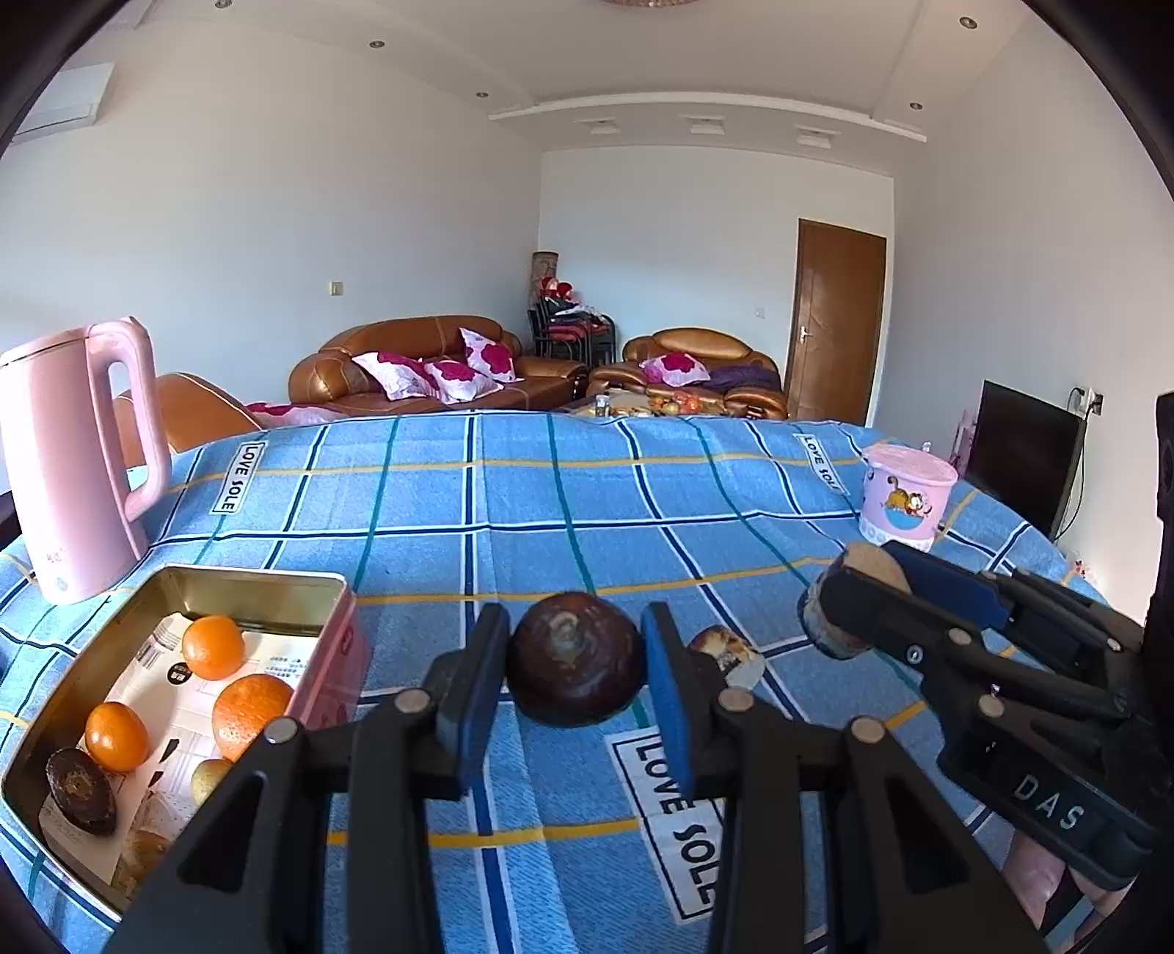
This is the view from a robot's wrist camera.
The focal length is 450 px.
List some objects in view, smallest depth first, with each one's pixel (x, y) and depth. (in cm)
- orange fruit: [241, 711]; 12.8 cm
- orange fruit: [213, 647]; 16.6 cm
- pink lidded cup: [908, 489]; 31.7 cm
- pink white pillow: [268, 417]; 113.8 cm
- brown leather sofa: [329, 377]; 202.9 cm
- pink white pillow: [400, 377]; 209.6 cm
- pink white pillow: [456, 381]; 240.7 cm
- pink white pillow: [489, 357]; 295.1 cm
- brown wooden door: [841, 275]; 319.9 cm
- pink white pillow: [671, 369]; 325.1 cm
- brown leather sofa: [714, 348]; 348.7 cm

